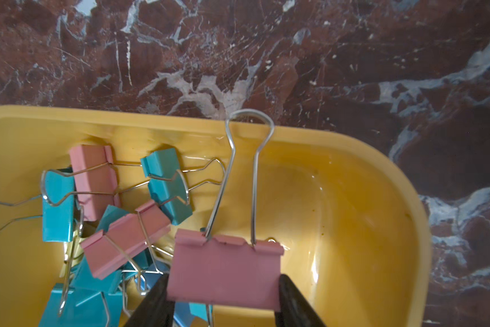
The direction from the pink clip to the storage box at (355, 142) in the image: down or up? up
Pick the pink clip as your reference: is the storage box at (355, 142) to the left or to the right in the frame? right
